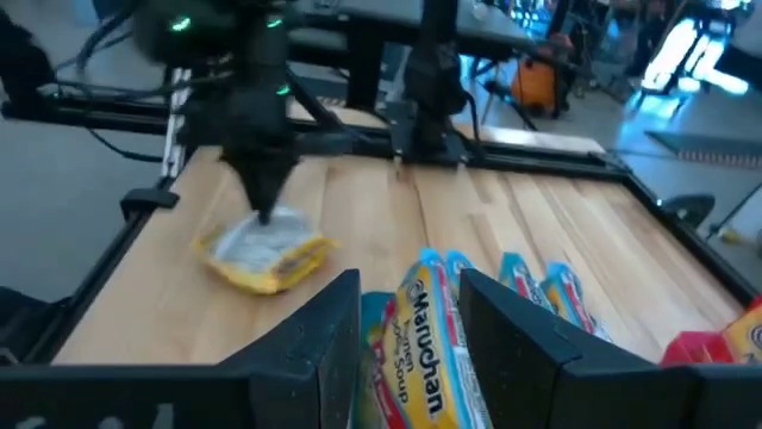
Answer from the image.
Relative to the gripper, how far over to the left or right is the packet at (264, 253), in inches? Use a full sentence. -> To line the gripper up with the packet at (264, 253), it needs to move 4.9 in left.
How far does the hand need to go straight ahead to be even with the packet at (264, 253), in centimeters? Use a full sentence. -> The axial distance from the jaws to the packet at (264, 253) is 25.0 cm.
